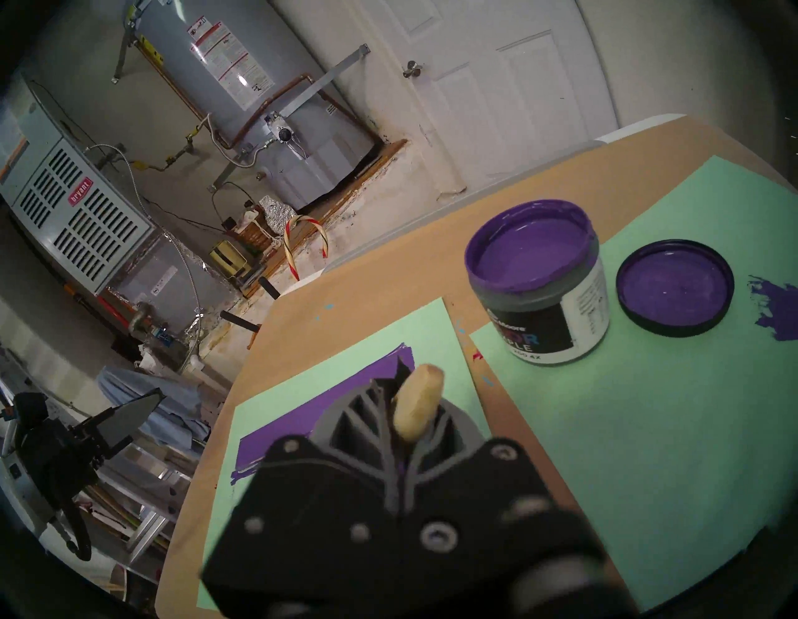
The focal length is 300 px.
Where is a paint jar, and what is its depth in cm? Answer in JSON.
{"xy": [533, 263], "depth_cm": 16.5}
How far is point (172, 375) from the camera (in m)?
1.133
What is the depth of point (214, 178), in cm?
170.5
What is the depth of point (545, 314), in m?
0.148
